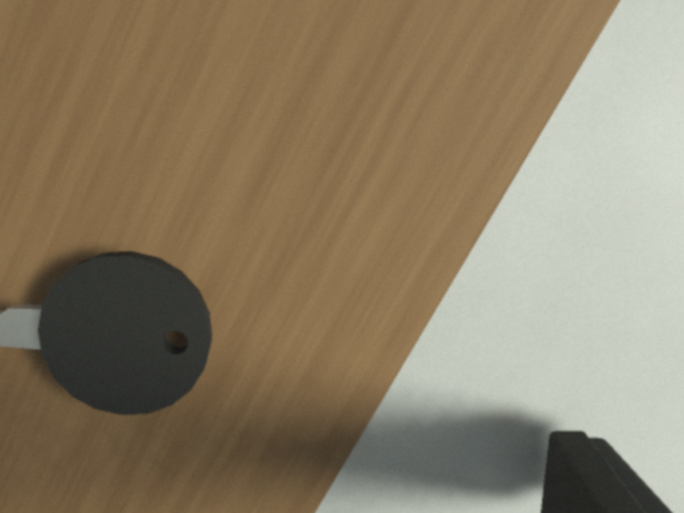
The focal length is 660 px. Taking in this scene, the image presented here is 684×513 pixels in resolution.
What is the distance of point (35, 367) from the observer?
10.5 centimetres

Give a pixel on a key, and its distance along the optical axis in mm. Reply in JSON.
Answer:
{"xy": [100, 331], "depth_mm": 101}

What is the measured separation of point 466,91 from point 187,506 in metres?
0.082

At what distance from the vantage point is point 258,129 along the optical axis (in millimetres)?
97

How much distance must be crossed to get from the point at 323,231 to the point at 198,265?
2.0 cm

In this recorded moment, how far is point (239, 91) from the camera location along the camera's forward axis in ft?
0.313

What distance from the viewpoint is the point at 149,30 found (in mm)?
93

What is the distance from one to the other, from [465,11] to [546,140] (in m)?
0.023

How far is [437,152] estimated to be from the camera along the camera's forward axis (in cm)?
9.9

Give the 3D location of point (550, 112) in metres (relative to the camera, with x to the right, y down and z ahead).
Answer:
(0.031, -0.021, 0.098)

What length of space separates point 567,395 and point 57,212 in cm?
8.7

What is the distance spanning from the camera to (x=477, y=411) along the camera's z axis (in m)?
0.111

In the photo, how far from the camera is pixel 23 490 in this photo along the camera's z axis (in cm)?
11.1

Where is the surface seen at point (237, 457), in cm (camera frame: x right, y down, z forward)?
(-1.8, 3.4, 11.1)

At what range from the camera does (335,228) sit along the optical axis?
101 millimetres
